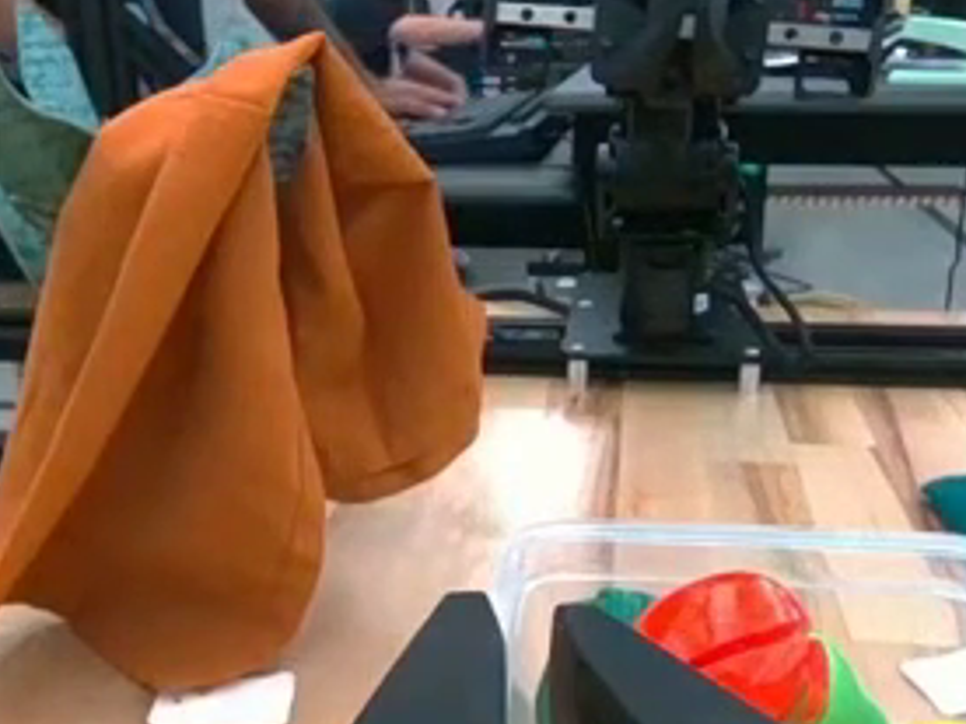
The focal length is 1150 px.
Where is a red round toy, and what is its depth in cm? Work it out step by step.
Location: (733, 624)
Endpoints: (677, 588), (827, 684)
Size in pixels = √((827 - 677)² + (684 - 588)²) = 178 px
Actual size ≈ 4.7 cm
Distance = focal length · actual size / size in pixels = 1150 · 4.7 / 178 = 30.4 cm
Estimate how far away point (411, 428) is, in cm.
49.3
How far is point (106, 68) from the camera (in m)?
0.728
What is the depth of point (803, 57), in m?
0.575
